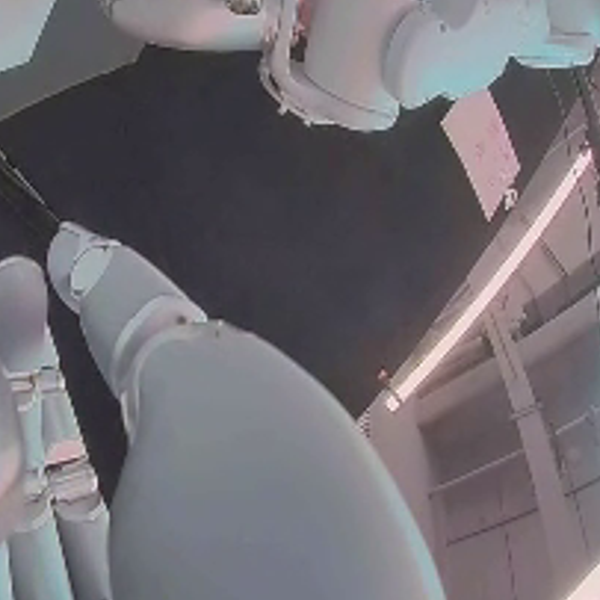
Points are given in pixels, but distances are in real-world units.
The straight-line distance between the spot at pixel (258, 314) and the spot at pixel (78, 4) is 816 mm.
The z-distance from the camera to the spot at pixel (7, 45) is 265 mm.
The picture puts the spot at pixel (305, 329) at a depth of 1146 mm.
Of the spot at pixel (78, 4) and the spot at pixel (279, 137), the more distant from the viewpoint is the spot at pixel (279, 137).
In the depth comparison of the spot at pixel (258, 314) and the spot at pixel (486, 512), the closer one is the spot at pixel (258, 314).
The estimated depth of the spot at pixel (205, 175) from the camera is 1008 mm.
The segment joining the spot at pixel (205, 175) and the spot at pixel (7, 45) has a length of 746 mm.
